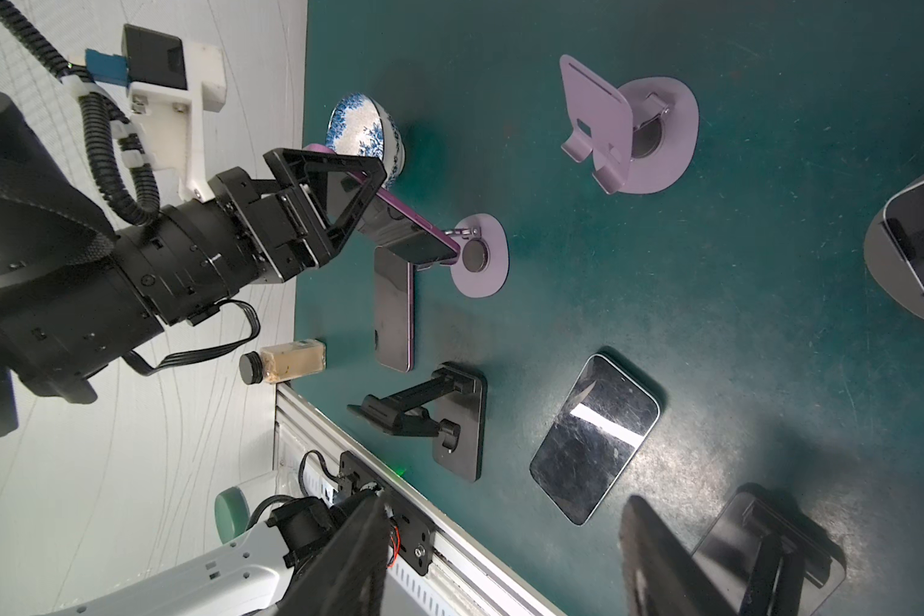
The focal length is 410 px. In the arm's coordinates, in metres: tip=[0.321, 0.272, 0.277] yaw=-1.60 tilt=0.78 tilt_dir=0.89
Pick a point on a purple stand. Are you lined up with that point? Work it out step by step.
Purple stand: pixel (655, 146)
Where the gripper would land, going straight down: (723, 358)
Error right in the image: about -0.049 m
Error up in the image: about 0.153 m
Image right, in the arm's axes = (cos(yaw), sin(yaw)) = (cos(-1.60), sin(-1.60)) = (-0.029, -1.000)
Image up, in the arm's axes = (-sin(yaw), cos(yaw)) = (1.000, -0.029)
Move = error right * image right + error up * image up = -0.049 * (-0.029, -1.000) + 0.153 * (1.000, -0.029) = (0.154, 0.045) m
Target = tip + move = (0.321, 0.272) + (0.154, 0.045) = (0.475, 0.317) m
Length of the move = sqrt(0.154^2 + 0.045^2) = 0.160 m
Lined up (within 0.02 m)? 0.160 >= 0.02, so no
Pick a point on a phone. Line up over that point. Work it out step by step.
Phone: pixel (606, 417)
Where the gripper would land, going straight down: (723, 358)
Error right in the image: about -0.087 m
Error up in the image: about -0.057 m
Image right, in the arm's axes = (cos(yaw), sin(yaw)) = (cos(-1.60), sin(-1.60)) = (-0.029, -1.000)
Image up, in the arm's axes = (-sin(yaw), cos(yaw)) = (1.000, -0.029)
Move = error right * image right + error up * image up = -0.087 * (-0.029, -1.000) + (-0.057) * (1.000, -0.029) = (-0.054, 0.089) m
Target = tip + move = (0.321, 0.272) + (-0.054, 0.089) = (0.267, 0.361) m
Length of the move = sqrt((-0.054)^2 + 0.089^2) = 0.104 m
Already lined up (within 0.02 m)? 0.104 >= 0.02, so no
